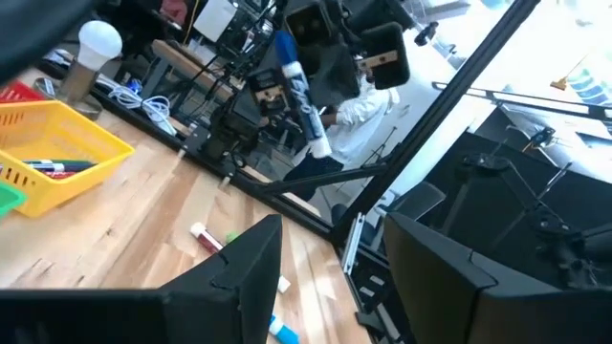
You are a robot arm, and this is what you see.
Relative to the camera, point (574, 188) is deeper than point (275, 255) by 179 centimeters.
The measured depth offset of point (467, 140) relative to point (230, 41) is 92 centimeters.
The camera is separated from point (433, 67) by 433 centimeters.
